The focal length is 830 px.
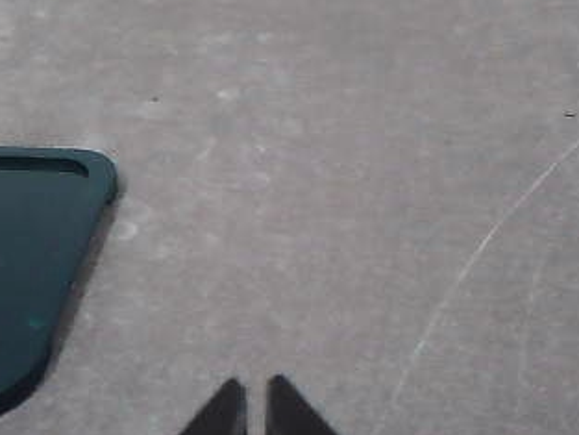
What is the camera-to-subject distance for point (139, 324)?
0.306 metres

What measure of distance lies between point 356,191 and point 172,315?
117 mm

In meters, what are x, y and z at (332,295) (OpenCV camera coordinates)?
(0.016, 0.030, 0.324)

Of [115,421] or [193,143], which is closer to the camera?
[115,421]

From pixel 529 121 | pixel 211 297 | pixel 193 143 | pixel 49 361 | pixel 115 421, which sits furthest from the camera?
pixel 529 121

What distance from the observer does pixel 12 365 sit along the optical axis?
278mm

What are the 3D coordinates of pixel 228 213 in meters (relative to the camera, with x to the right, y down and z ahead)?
(-0.027, -0.002, 0.367)

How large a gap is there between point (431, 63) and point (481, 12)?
10.1 centimetres

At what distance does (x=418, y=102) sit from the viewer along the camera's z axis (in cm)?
46.4

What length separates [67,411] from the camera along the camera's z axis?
0.886 feet

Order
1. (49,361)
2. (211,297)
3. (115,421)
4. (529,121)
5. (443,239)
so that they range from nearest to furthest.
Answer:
(115,421) < (49,361) < (211,297) < (443,239) < (529,121)

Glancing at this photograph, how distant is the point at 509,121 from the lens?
1.471 feet

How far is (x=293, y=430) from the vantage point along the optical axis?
0.103 m

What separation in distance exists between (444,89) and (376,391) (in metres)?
0.243

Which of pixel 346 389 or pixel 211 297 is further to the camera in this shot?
pixel 211 297

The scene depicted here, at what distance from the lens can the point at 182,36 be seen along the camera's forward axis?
0.533 m

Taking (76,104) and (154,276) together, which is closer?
(154,276)

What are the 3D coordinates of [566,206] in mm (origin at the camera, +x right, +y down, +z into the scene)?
(125, -5, 382)

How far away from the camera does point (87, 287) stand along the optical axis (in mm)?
322

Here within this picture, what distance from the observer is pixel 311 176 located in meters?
0.395

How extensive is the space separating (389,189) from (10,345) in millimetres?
184

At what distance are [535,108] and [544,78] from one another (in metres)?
0.042

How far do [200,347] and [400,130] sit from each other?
7.47 inches
